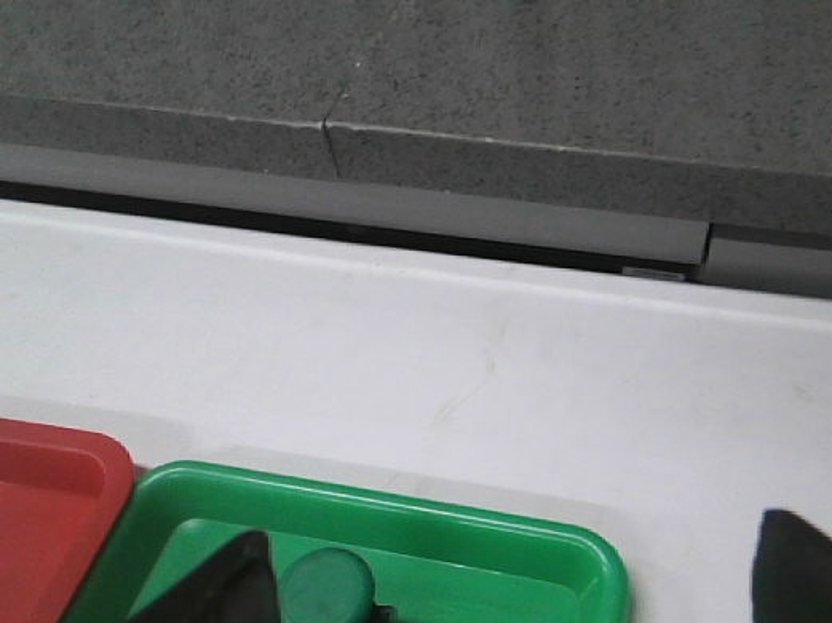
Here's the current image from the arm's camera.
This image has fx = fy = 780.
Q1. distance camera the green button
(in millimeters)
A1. 299 millimeters

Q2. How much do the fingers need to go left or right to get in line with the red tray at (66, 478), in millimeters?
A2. 234 millimeters to the left

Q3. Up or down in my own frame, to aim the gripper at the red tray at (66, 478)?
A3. down

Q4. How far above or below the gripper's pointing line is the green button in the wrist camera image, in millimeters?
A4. 113 millimeters down

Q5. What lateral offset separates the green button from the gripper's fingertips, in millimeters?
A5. 72 millimeters to the left

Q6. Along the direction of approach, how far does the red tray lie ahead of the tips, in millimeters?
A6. 267 millimeters

